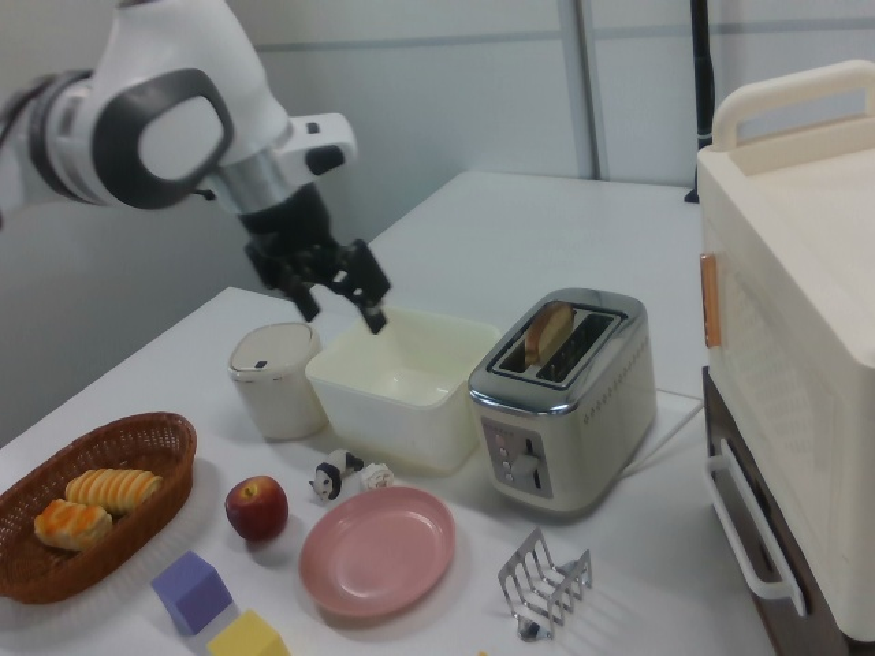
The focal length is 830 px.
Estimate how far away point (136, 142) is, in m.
0.582
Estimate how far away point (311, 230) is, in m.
0.737
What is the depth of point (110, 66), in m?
0.603
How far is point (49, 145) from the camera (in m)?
0.617
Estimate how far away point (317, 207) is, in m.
0.740
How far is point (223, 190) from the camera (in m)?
0.697
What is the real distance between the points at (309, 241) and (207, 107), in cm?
16.2
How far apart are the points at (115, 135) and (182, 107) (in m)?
0.051
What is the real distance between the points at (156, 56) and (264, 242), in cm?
18.9
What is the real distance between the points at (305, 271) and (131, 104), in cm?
23.3
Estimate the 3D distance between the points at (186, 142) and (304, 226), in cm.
14.8
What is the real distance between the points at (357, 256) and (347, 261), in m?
0.011
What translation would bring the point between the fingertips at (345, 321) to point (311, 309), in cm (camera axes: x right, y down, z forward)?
-3.8, -1.3, 2.0
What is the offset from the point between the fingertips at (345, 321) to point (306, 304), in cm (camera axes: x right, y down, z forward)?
-4.1, -1.8, 1.4
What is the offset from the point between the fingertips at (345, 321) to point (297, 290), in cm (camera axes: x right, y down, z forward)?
-4.9, -3.2, 0.2
